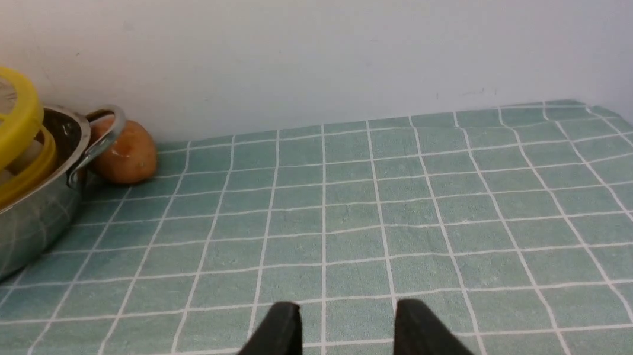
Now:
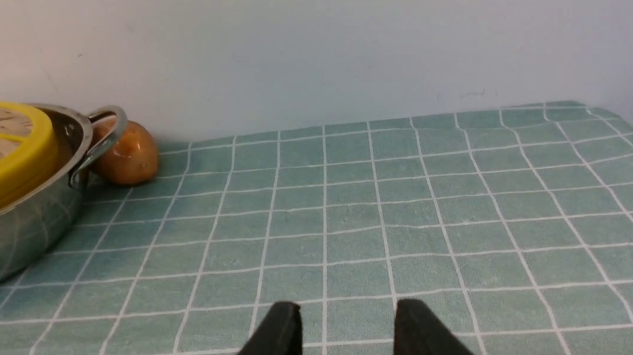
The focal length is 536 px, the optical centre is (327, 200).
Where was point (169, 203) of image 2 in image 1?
[168, 203]
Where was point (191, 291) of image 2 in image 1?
[189, 291]
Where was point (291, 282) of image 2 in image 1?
[290, 282]
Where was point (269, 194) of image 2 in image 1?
[268, 193]
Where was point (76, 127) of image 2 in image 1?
[74, 126]
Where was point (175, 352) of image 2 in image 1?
[174, 352]
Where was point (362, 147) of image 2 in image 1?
[361, 146]
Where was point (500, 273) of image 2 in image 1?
[500, 273]
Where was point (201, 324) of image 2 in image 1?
[199, 324]
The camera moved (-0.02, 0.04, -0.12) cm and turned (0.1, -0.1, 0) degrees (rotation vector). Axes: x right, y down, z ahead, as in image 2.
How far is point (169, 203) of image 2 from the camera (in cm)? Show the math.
Match in image 1: (168, 203)
Lens distortion: small
Corrected for the turn = (168, 203) rotated by (-0.1, 0.1, 0) degrees = (169, 204)
Shift in y = 204 − 203 = 1 px, too small to triangulate
Estimated depth ≈ 49.2 cm
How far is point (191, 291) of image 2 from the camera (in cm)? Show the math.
Match in image 1: (189, 291)
Lens distortion: small
Corrected for the turn = (189, 291) rotated by (-0.1, 0.1, 0) degrees = (190, 292)
Shift in x = 190 − 191 = -1 px, too small to triangulate
Estimated depth ≈ 37.5 cm
